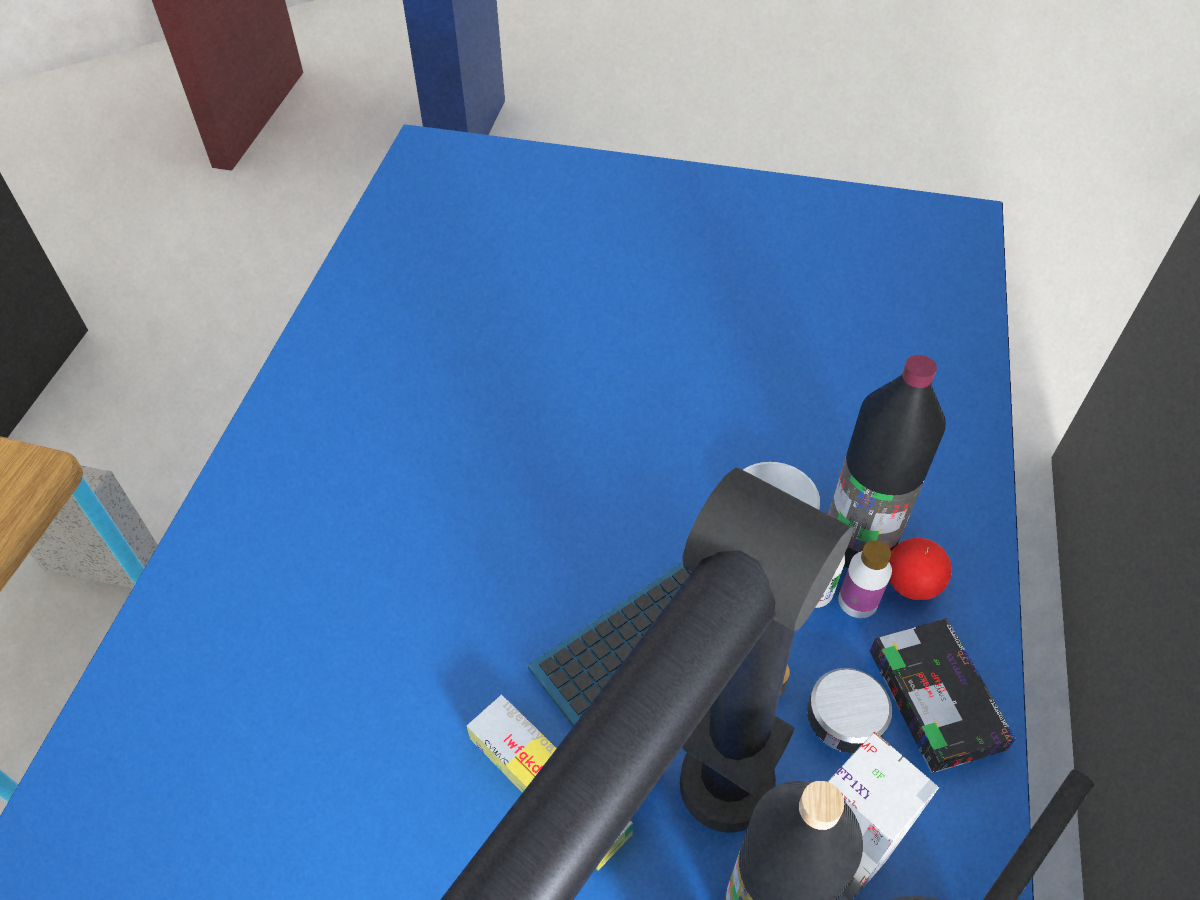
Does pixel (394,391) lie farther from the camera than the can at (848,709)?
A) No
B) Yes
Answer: B
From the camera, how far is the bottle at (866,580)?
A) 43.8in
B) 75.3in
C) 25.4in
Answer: A
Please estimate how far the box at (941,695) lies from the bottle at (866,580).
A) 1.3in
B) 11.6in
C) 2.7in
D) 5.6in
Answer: D
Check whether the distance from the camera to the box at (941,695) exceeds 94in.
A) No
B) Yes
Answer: A
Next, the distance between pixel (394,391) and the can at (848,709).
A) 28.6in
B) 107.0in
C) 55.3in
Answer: A
